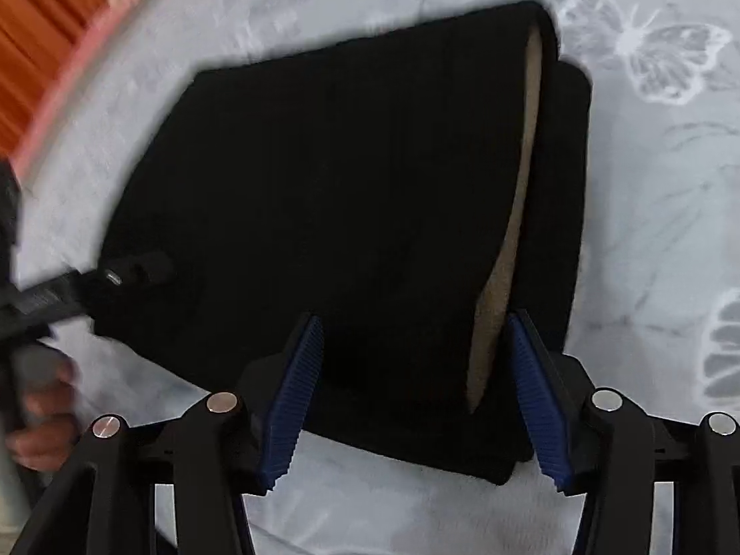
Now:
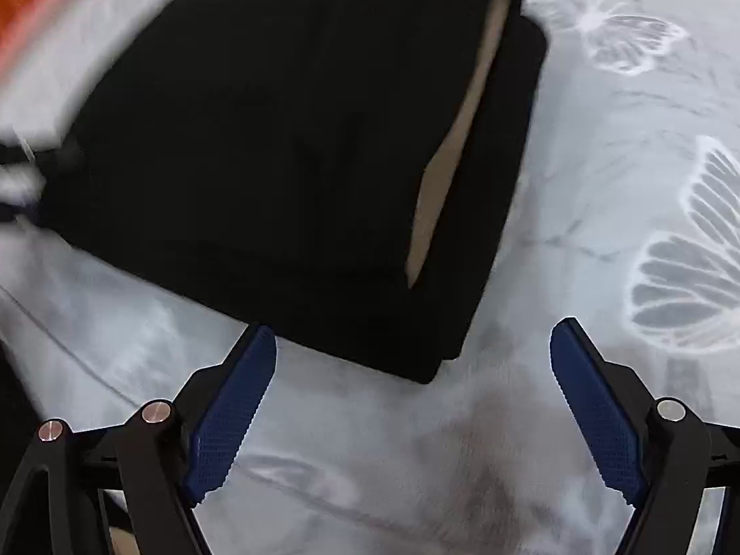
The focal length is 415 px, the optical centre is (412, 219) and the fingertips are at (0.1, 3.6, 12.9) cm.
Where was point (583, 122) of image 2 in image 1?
[638, 173]
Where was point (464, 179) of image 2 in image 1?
[524, 279]
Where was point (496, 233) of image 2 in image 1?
[562, 324]
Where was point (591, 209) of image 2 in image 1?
[657, 278]
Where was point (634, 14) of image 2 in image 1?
[672, 23]
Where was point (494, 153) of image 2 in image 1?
[551, 231]
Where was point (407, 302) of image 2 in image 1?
[474, 415]
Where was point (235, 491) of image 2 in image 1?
out of view
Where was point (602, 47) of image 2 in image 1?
[647, 74]
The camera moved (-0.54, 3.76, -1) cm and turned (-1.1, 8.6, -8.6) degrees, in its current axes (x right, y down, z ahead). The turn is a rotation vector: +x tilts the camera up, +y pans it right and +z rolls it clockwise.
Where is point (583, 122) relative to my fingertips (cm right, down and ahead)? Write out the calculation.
In image 1: (638, 173)
Lens distortion: too large to triangulate
Estimated depth ≈ 18.9 cm
Right of the camera ≈ 8.4 cm
Down from the camera ≈ -4.8 cm
Offset = (right, down, depth) - fingertips = (8.4, -4.8, 18.9) - (0.1, 3.6, 12.9) = (8.3, -8.4, 6.0) cm
Is that point where the fingertips would close? no
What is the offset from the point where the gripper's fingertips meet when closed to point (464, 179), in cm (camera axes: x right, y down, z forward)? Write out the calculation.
In image 1: (524, 279)
Lens distortion: small
With the camera's turn undone = (524, 279) rotated by (1.1, -8.6, 8.6) degrees = (450, 280)
Parallax in y = 280 - 179 = 101 px
Pixels from centre = 280 - 219 = 61 px
Depth = (focal length × move down - pixels from centre × move ahead) / parallax = (415 × 3.76 - 61 × (-1)) / 101 = (1560.4 - (-61)) / 101 = 1621.4 / 101 = 16.1 cm
Right of the camera = (x - centre x) × depth / focal length = (464 - 412) × 16.1 / 415 = 2.0 cm
Down from the camera = (y - centre y) × depth / focal length = (179 - 219) × 16.1 / 415 = -1.6 cm
Offset = (right, down, depth) - fingertips = (2.0, -1.6, 16.1) - (0.1, 3.6, 12.9) = (1.9, -5.2, 3.2) cm
Is that point where the fingertips would close? no
